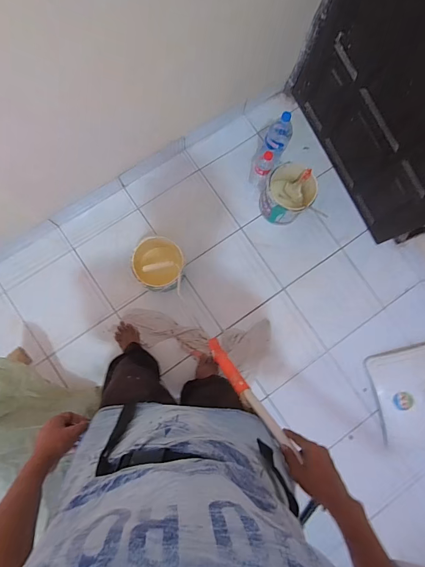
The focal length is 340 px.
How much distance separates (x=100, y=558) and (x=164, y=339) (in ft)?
4.004

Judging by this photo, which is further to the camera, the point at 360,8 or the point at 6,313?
the point at 6,313

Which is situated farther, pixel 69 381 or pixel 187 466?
pixel 69 381

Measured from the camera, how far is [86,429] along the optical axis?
2.003 ft

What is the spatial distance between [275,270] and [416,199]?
592 mm

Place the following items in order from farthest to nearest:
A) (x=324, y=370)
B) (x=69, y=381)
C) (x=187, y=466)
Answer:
(x=324, y=370) → (x=69, y=381) → (x=187, y=466)

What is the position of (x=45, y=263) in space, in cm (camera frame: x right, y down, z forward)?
(-70.7, -8.5, 142.2)

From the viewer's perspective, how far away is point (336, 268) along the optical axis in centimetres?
153.2

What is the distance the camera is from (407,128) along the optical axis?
1.123 metres

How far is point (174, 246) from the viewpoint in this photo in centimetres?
122.0

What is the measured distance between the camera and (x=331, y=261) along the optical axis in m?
1.528

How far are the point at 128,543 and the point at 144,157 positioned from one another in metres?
1.454

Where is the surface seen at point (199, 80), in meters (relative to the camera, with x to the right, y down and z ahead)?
(-0.053, -0.835, 1.385)

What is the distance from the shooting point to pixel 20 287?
1411 mm

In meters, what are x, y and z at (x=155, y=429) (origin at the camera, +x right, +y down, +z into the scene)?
(-0.075, 0.193, 0.444)

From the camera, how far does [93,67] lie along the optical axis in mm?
1196

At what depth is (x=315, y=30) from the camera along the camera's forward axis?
48.36 inches

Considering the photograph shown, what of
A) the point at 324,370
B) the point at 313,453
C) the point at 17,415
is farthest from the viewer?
the point at 324,370

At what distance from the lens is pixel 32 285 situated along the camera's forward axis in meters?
1.414

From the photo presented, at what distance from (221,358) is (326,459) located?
318mm

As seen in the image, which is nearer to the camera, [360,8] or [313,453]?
[313,453]

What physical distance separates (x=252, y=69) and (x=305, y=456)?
1.469m

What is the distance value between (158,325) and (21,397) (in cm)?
55.2
